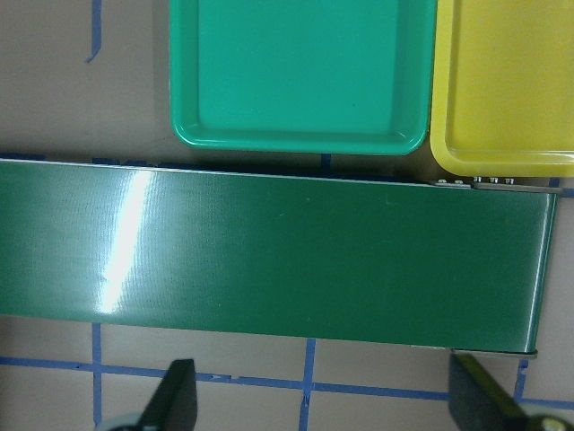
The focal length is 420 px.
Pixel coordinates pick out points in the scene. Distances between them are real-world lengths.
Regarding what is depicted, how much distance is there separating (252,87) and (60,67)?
7.96 inches

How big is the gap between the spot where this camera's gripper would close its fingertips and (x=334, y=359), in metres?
0.328

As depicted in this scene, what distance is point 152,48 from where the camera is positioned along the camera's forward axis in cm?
42.5

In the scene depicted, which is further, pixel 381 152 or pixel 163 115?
pixel 163 115

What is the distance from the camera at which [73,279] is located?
395 mm

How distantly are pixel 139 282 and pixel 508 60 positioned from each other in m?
0.417

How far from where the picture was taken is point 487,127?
0.420 m

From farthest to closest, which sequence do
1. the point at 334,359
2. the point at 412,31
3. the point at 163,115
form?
the point at 334,359 → the point at 163,115 → the point at 412,31

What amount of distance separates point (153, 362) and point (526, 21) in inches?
20.94

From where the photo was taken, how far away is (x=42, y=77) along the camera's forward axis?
1.428 feet

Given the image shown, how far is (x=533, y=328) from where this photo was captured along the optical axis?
384mm

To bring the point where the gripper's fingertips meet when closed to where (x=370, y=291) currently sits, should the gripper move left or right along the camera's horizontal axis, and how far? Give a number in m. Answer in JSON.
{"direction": "right", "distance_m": 0.064}

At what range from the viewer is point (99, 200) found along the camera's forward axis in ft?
1.256

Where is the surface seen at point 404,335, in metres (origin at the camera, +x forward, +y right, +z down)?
(0.388, 0.108, 0.111)

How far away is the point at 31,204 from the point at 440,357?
1.467 ft

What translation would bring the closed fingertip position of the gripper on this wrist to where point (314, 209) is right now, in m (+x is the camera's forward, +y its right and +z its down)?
(0.215, 0.011, -0.063)

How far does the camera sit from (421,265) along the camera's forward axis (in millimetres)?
379

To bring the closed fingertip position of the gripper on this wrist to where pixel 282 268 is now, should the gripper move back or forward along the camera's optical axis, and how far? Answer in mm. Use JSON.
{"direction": "forward", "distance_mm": 225}

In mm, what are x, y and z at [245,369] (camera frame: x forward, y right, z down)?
(476, -50, 175)

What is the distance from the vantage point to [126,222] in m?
0.385

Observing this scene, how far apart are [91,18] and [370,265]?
0.372 meters

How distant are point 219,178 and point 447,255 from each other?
21.7cm

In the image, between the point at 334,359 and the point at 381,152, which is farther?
the point at 334,359

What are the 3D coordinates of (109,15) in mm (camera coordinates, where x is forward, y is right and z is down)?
(422, -182, -203)

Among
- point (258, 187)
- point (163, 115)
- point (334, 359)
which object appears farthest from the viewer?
point (334, 359)

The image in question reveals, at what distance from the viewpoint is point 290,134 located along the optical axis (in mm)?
424
